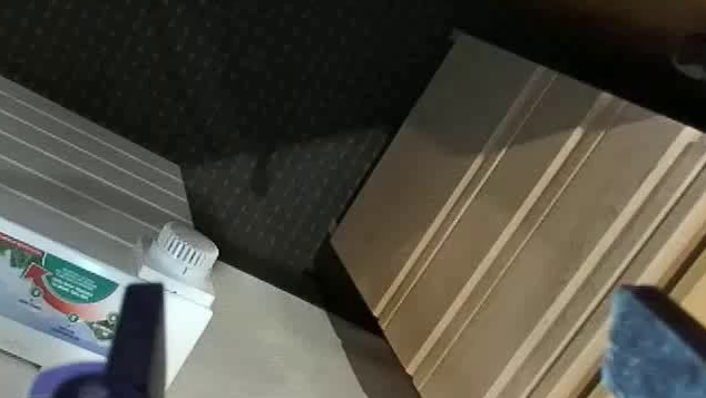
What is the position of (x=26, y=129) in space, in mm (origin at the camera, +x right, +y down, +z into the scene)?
(-396, -85, 952)

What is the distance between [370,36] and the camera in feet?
4.460

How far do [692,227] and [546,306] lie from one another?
0.562ft

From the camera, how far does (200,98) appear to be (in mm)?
1326

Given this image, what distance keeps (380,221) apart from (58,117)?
525 millimetres

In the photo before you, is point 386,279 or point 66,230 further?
point 386,279

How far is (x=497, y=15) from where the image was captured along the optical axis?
1.396 meters

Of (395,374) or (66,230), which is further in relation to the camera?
(395,374)

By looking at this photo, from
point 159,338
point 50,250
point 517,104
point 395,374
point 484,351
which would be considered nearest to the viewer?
point 159,338

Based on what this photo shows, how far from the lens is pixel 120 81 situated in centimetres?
128.5

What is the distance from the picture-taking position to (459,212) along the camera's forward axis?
44.04 inches

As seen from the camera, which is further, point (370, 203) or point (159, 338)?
point (370, 203)

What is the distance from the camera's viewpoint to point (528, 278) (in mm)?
923

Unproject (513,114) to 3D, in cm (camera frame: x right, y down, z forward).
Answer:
(20.7, -11.1, 111.4)

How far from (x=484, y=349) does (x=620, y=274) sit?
18.8 centimetres

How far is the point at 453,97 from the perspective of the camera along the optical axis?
1292mm

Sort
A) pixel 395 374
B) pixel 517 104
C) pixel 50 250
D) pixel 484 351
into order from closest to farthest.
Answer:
pixel 50 250
pixel 484 351
pixel 517 104
pixel 395 374

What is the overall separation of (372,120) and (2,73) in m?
0.611

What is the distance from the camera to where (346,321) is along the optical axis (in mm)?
1420

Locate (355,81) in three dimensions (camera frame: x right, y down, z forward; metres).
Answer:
(0.002, -0.195, 1.380)

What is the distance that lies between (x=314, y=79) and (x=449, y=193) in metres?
0.336

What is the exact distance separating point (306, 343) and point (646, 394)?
1086mm

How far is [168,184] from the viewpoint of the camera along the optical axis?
108.6cm
